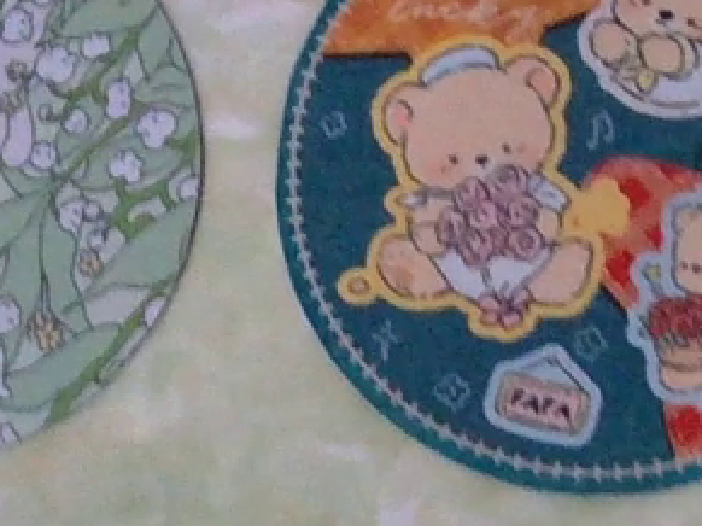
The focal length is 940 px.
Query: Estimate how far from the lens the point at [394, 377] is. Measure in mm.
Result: 267
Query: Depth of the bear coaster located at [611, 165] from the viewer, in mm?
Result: 258
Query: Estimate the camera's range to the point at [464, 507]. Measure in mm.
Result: 260
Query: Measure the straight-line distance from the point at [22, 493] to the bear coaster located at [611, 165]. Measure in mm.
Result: 201
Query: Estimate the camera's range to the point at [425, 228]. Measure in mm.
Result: 269
